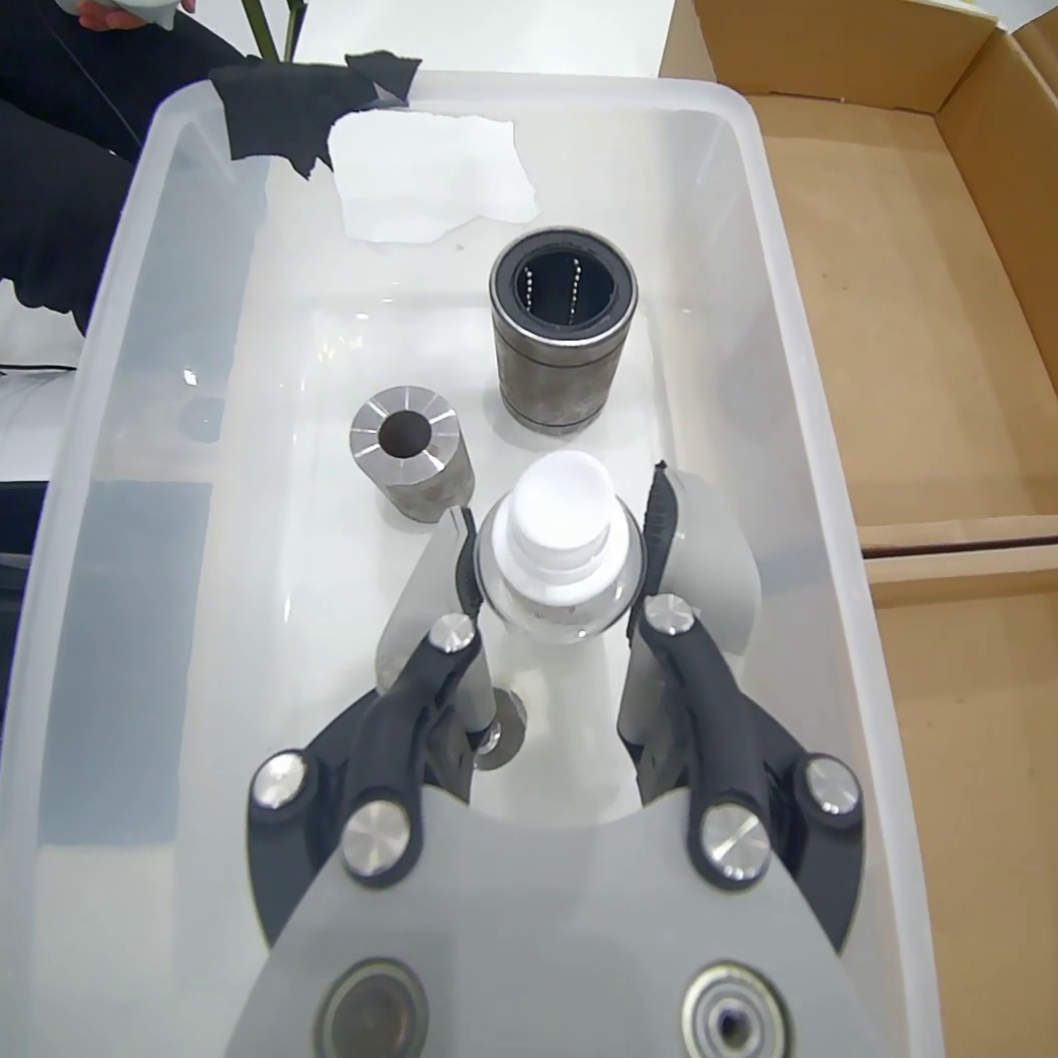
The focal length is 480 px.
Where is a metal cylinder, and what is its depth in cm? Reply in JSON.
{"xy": [564, 292], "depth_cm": 18.3}
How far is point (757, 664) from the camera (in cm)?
15.1
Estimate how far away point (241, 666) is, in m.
0.186
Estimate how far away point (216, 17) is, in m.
1.091
